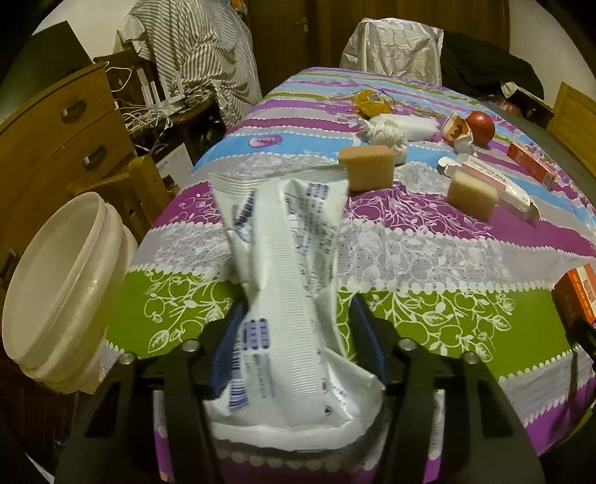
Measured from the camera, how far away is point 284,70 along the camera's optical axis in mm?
1884

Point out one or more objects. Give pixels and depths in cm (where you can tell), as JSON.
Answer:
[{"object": "white bucket", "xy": [63, 283]}, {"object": "white wrapper", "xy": [287, 298], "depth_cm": 8.5}]

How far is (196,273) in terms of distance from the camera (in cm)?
13.4

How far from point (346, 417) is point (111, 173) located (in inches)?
34.15

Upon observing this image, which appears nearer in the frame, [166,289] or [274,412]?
[274,412]

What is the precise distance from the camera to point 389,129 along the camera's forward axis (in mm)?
210

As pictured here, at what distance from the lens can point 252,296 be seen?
0.298ft

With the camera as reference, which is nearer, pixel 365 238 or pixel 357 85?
pixel 365 238

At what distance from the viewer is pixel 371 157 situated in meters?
0.168

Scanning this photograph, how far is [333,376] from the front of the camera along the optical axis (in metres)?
0.074

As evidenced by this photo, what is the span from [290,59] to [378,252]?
2565mm

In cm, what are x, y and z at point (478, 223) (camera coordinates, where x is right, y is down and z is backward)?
(16.0, -2.1, -15.9)

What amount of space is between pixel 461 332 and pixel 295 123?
333 mm

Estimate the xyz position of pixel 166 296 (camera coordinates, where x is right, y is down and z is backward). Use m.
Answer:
(-0.083, 0.031, -0.122)

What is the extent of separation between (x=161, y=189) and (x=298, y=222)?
247 millimetres

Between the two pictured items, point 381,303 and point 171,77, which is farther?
point 171,77

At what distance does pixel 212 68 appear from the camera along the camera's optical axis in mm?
894

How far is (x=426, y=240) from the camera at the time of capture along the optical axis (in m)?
0.148
